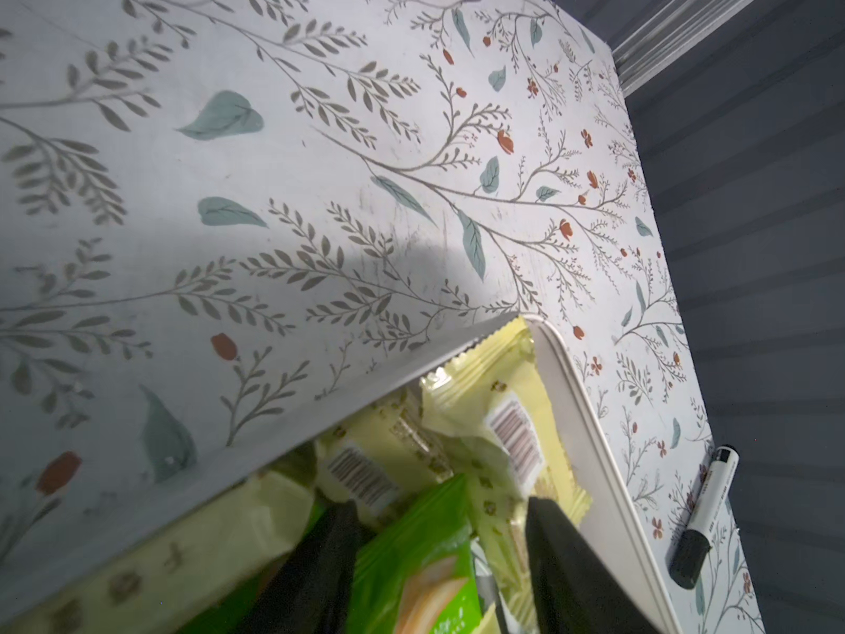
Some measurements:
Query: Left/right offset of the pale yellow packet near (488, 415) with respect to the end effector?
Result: right: 1.5 cm
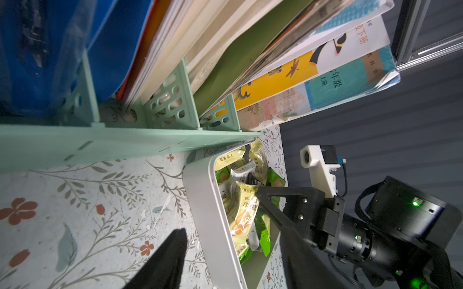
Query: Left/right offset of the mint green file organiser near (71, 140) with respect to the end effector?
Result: left: 8.4 cm
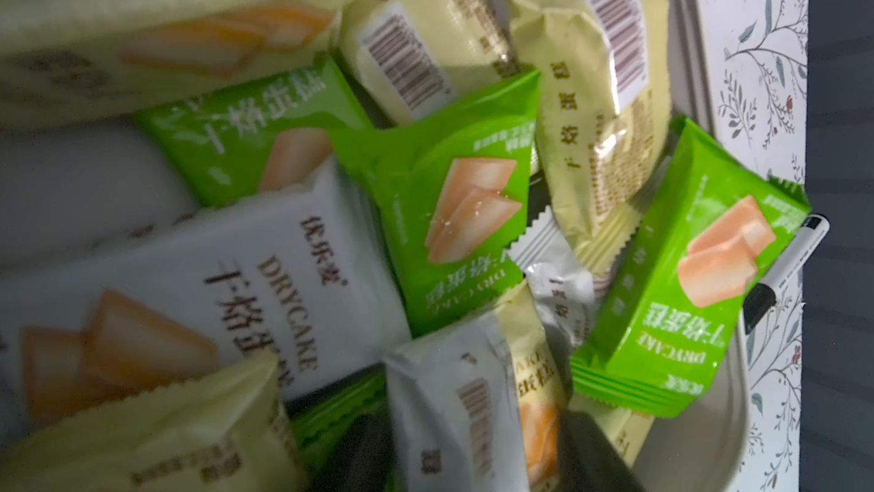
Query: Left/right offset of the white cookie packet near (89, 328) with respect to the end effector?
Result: left: 7.1 cm
